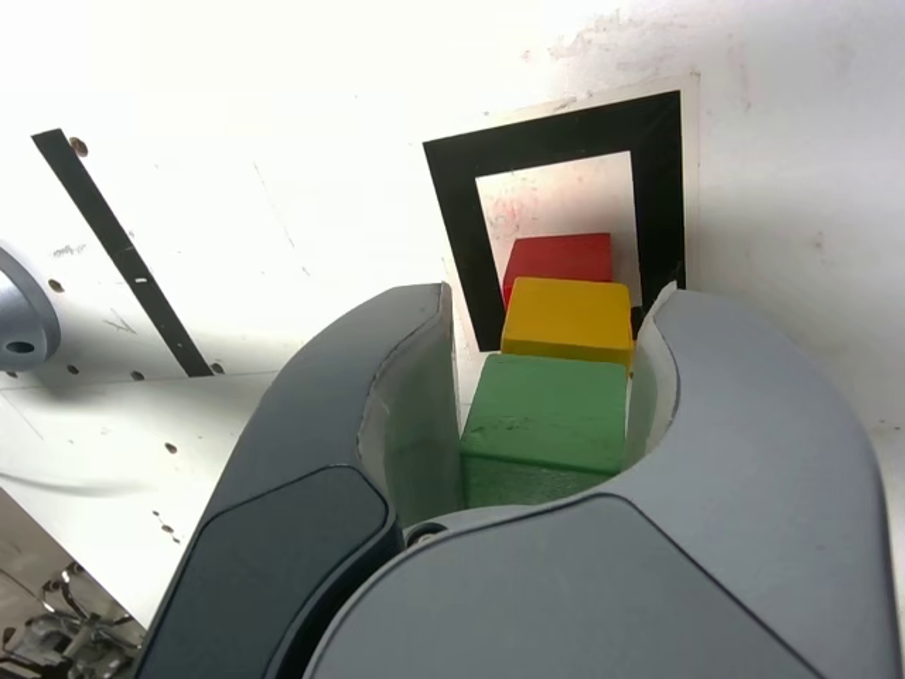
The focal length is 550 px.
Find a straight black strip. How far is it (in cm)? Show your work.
Location: (120, 255)
Endpoints: (45, 133), (204, 376)
Span in pixels = sqrt((204 - 45)^2 + (376 - 133)^2) = 290 px
Physical span: about 14.8 cm
Distance from the camera = focal length * physical span / span in pixels = 550 * 14.8 / 290 = 28.1 cm
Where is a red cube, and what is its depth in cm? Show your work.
Location: (559, 258)
Endpoints: (505, 274), (612, 261)
Span in pixels = sqrt((612 - 505)^2 + (274 - 261)^2) = 108 px
Physical span: about 4.1 cm
Distance from the camera = focal length * physical span / span in pixels = 550 * 4.1 / 108 = 20.9 cm
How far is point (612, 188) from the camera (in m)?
0.217
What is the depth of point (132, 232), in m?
0.284
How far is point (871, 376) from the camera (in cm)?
24.1
